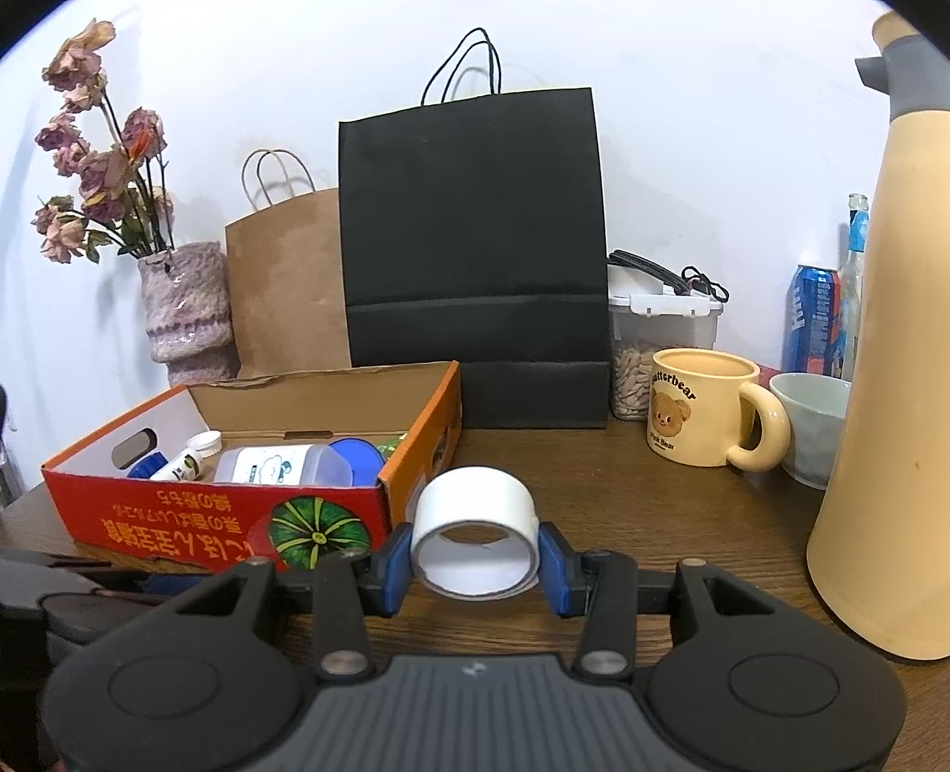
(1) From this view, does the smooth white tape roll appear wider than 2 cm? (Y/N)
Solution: Y
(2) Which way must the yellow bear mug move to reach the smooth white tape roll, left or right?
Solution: left
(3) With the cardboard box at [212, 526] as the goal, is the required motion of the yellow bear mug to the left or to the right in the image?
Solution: left
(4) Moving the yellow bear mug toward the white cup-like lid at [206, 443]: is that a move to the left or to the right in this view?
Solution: left
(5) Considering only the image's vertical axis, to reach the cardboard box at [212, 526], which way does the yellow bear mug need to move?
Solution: down
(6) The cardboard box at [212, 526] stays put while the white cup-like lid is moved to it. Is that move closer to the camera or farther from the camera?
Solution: closer
